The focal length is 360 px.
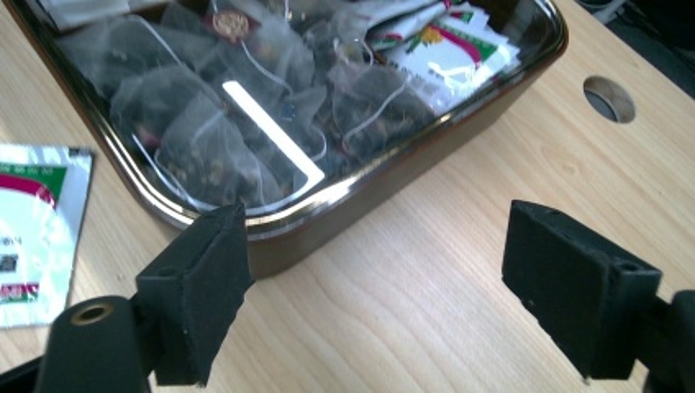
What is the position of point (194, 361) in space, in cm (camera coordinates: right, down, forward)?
(-2.8, 3.0, 6.4)

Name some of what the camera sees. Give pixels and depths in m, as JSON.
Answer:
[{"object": "loose sachet", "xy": [36, 228], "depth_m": 0.157}]

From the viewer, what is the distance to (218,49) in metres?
0.154

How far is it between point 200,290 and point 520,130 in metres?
0.251

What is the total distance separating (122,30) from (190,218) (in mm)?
91

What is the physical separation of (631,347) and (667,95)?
0.364 metres

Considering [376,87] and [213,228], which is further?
[376,87]

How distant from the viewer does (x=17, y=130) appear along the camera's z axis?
175 millimetres

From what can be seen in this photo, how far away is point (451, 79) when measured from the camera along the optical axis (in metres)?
0.193

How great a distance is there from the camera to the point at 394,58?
0.667ft

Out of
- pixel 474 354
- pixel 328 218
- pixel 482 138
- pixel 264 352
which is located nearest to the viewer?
pixel 328 218

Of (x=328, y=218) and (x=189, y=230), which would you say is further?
(x=328, y=218)

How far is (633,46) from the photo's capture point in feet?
4.997

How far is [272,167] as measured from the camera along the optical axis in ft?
0.456

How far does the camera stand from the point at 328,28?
0.569 ft

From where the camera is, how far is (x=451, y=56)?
0.656ft

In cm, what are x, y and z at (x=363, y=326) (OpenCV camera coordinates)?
(0.8, 6.4, 17.4)

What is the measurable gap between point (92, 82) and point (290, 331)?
0.132 metres
